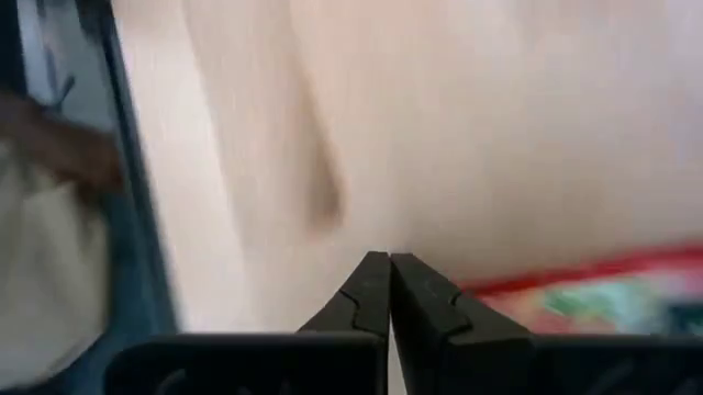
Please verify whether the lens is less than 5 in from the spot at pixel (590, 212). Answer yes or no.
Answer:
yes
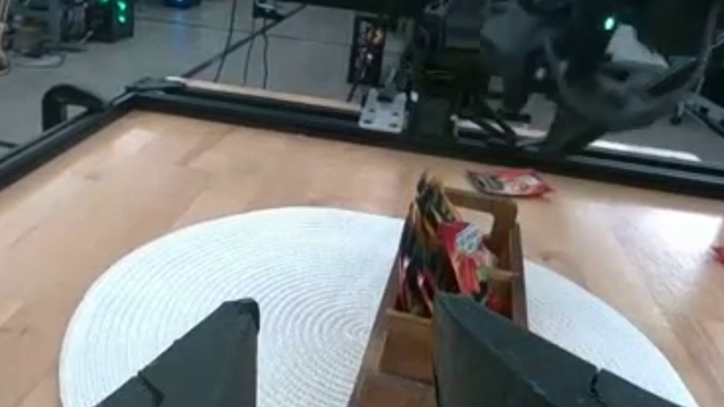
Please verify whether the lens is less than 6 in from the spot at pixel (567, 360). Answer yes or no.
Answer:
yes
